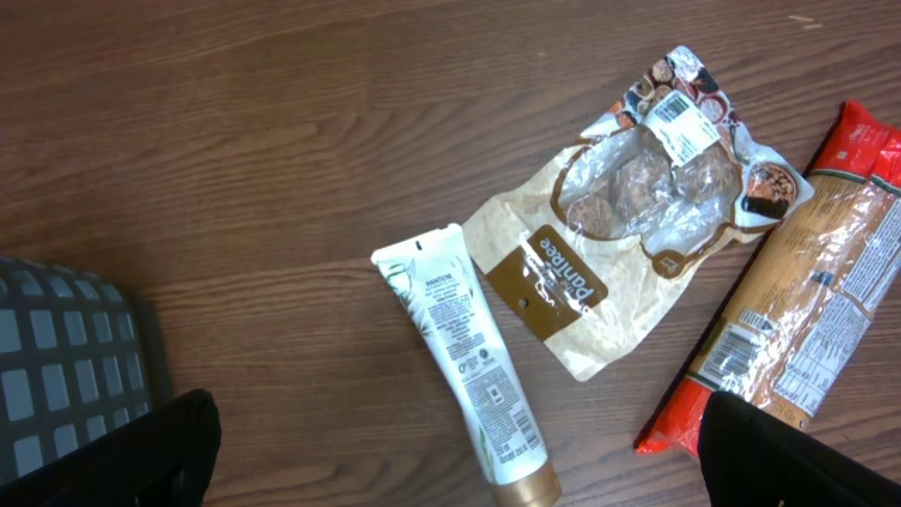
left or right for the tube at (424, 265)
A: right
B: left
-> B: left
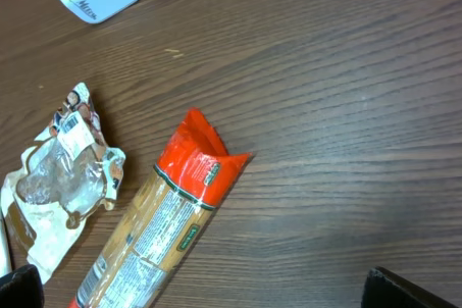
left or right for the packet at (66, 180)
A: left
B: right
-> A: left
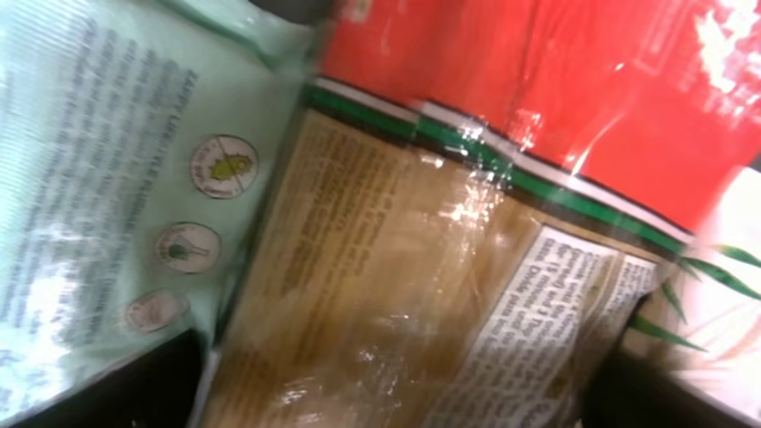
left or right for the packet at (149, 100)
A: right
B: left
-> B: left
